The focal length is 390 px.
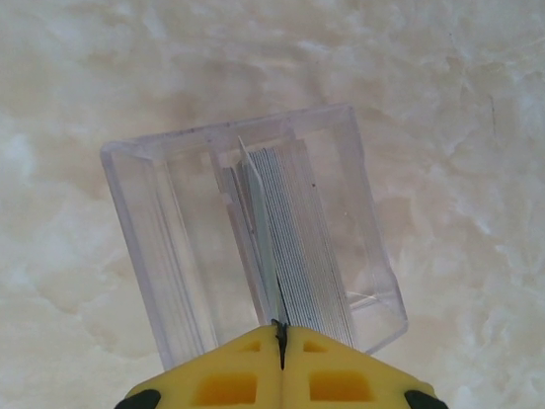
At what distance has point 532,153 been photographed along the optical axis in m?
0.262

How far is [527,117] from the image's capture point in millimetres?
262

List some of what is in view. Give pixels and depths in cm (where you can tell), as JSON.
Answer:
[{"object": "card holder", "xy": [163, 206], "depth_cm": 18.1}, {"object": "credit cards", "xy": [296, 246]}]

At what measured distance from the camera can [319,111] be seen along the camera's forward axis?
20.9cm

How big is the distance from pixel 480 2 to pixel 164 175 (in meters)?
0.235

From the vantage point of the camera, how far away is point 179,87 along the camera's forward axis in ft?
0.607

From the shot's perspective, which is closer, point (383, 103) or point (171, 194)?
point (171, 194)

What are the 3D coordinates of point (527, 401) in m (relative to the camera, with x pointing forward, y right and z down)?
(0.252, 0.169, 0.131)

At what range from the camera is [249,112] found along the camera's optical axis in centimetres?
19.6

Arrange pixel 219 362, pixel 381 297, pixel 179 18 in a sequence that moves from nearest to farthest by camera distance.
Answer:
1. pixel 219 362
2. pixel 179 18
3. pixel 381 297

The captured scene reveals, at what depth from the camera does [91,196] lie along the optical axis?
17.1 cm

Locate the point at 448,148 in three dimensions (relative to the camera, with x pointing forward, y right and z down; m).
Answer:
(0.238, 0.110, -0.035)

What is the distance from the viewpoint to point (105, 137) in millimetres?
174

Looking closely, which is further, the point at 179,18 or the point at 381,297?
the point at 381,297

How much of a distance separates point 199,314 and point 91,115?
0.103 m

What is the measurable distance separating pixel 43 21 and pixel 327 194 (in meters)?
0.153

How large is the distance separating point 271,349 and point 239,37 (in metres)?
0.164

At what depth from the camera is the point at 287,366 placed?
0.071 meters
